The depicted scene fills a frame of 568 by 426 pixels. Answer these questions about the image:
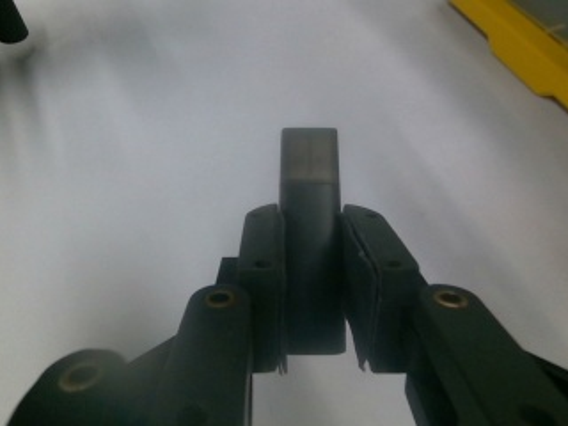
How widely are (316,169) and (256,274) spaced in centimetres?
3.9

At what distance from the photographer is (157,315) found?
199 millimetres

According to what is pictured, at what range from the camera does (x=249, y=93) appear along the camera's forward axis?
0.275 metres

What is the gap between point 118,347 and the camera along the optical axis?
0.193m

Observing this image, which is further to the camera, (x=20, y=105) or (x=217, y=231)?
(x=20, y=105)

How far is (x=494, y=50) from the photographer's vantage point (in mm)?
268

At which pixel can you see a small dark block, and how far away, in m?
(309, 240), 0.099 m

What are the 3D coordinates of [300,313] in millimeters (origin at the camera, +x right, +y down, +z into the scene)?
(4, 26, 99)

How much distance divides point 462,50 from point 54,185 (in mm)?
296

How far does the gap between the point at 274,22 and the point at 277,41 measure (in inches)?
1.04

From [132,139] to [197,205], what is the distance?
0.253ft

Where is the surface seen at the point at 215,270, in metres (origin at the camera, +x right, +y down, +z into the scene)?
(-0.037, 0.031, 0.208)

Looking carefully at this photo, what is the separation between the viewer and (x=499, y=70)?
26.2 cm

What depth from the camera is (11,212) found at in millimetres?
241

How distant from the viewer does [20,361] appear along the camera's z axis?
0.193 m

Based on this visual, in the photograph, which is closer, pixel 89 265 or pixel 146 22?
pixel 89 265

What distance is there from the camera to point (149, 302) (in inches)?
8.00

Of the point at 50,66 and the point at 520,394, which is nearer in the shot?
the point at 520,394
